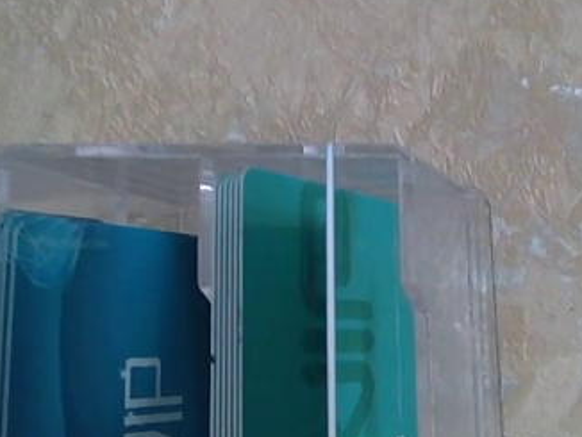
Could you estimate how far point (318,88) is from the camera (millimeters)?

170 millimeters

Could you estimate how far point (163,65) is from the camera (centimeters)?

17.8 centimeters

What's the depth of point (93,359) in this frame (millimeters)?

111 millimeters

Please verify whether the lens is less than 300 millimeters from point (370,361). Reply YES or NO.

YES

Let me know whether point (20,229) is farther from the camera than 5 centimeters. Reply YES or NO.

YES

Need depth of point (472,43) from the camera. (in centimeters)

16.5 centimeters

